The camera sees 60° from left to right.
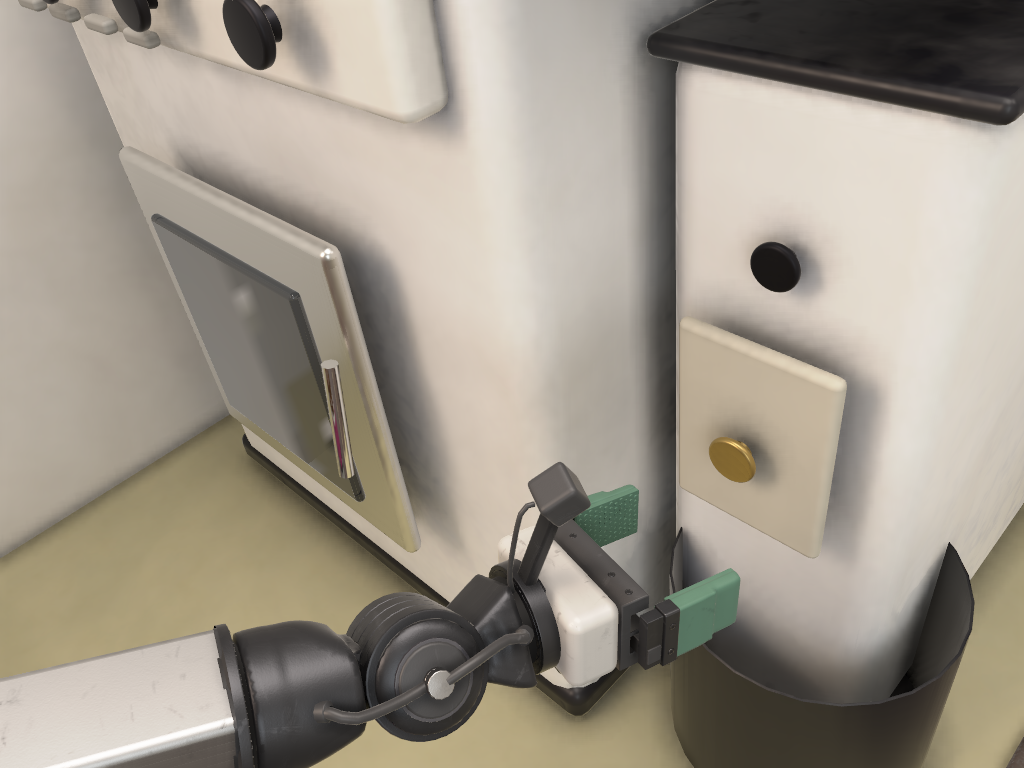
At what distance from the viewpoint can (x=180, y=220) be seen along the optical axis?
103.8cm

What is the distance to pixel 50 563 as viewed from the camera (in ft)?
4.981

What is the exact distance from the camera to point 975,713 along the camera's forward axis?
1125 mm

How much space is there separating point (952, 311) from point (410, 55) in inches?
17.49

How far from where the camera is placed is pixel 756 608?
1.028 meters

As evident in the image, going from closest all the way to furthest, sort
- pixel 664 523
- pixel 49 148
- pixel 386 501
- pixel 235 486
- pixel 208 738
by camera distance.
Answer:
1. pixel 208 738
2. pixel 386 501
3. pixel 664 523
4. pixel 49 148
5. pixel 235 486

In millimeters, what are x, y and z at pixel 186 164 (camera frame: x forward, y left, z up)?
(1117, 412, 278)

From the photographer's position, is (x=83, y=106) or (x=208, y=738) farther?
(x=83, y=106)

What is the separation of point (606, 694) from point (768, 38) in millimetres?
876

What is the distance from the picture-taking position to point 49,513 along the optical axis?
1.576 metres

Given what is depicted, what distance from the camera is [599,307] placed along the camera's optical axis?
83.2 cm

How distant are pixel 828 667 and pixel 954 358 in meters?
0.443

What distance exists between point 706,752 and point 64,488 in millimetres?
1185

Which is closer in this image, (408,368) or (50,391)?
(408,368)

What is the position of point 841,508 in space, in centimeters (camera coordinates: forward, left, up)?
(83.9, -31.3, -11.8)

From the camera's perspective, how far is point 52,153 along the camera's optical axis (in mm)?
1349

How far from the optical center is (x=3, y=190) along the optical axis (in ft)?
4.329

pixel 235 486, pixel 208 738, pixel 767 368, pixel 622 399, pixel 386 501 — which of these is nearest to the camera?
pixel 208 738

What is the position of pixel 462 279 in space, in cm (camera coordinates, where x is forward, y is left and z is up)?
(79.5, 4.5, 9.4)

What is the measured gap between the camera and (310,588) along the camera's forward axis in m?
1.409

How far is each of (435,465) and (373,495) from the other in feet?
0.278

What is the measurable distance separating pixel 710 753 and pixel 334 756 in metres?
0.497

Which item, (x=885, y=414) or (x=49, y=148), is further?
(x=49, y=148)
